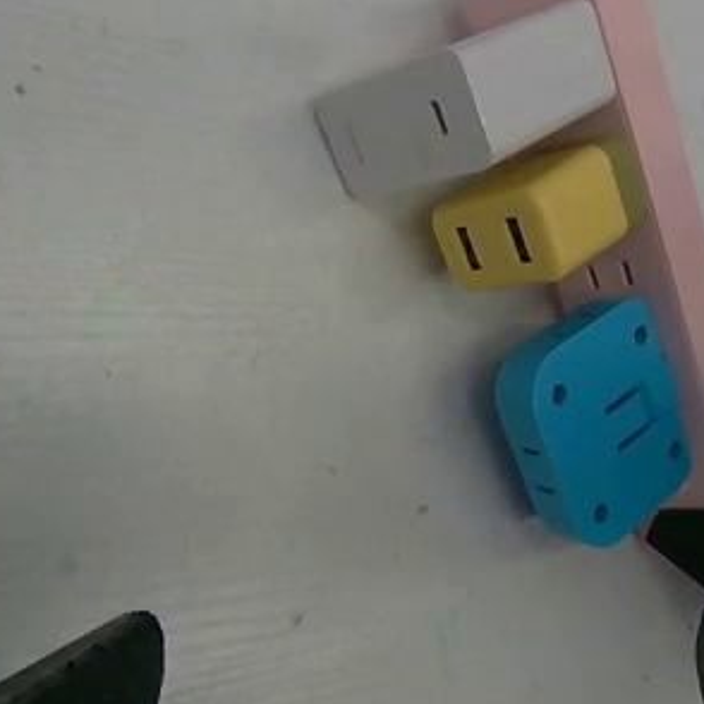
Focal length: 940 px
Of the white plug located at column 444, row 116 and the blue plug located at column 587, row 396, the one with the larger depth is the blue plug.
The distance from the blue plug located at column 587, row 396 to the yellow plug located at column 532, row 219 is 5.4cm.
The distance from the camera to the yellow plug located at column 532, row 219 is 23.2cm.
From the image, the width of the white plug located at column 444, row 116 is estimated at 2.7cm.
From one end to the other, the white plug located at column 444, row 116 is roughly 7.6cm.
